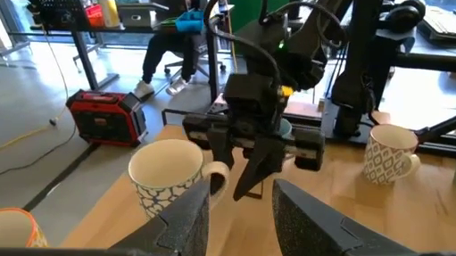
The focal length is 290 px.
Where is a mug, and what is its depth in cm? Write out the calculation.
Position in the image: (392, 162)
Edges: (391, 125), (391, 181)
Size in the image = 181 - 125 = 56 px
Real size ≈ 11.5 cm
Distance = focal length × real size / size in the image = 290 × 11.5 / 56 = 59.6 cm
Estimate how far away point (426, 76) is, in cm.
287.8
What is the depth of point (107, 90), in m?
3.133
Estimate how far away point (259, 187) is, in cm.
62.4
